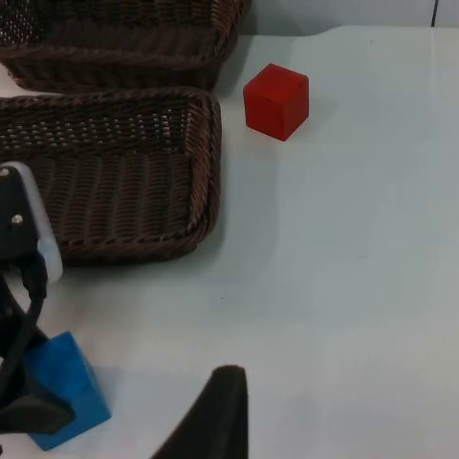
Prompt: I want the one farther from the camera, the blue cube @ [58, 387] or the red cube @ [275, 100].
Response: the red cube

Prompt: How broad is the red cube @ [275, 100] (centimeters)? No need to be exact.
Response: 7 centimeters

